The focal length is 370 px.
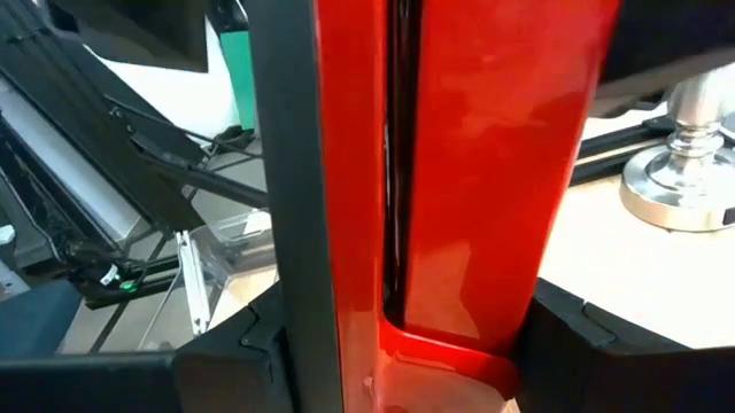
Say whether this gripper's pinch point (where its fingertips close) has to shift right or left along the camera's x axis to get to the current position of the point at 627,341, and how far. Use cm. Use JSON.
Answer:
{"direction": "right", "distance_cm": 3.1}

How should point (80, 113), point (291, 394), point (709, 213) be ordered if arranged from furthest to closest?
1. point (80, 113)
2. point (709, 213)
3. point (291, 394)

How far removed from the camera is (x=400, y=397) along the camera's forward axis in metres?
0.080

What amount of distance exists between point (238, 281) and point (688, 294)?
59.7 centimetres

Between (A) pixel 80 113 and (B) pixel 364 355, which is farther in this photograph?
(A) pixel 80 113

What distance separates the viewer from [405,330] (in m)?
0.074

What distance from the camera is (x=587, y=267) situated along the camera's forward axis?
42.4 centimetres

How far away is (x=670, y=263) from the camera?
39.5cm

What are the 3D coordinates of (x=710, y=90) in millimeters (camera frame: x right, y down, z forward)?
(330, -115, 361)

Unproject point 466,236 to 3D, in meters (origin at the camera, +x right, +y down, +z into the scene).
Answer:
(0.016, 0.005, 0.063)

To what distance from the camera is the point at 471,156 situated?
0.186ft

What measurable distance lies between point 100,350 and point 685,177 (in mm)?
2340

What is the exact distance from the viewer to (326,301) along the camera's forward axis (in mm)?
62

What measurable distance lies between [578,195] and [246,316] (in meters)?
0.545

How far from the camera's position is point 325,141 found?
52 millimetres

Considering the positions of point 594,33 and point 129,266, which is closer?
point 594,33

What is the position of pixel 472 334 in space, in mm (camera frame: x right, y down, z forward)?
(19, 25, 73)

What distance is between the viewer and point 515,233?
0.062 metres

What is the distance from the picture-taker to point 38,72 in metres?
0.401

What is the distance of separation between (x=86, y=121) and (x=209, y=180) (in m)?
0.154

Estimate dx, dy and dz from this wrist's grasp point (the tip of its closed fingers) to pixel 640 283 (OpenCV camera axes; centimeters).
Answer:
(27.1, 6.3, 28.0)

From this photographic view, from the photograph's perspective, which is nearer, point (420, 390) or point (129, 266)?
point (420, 390)

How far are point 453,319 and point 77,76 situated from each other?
519mm

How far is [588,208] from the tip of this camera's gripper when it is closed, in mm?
473

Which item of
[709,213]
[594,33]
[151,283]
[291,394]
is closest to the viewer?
[594,33]

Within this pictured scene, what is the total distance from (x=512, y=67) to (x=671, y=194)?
0.493 m

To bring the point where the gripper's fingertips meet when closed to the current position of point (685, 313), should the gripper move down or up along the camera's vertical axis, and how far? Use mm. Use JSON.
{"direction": "down", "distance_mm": 84}
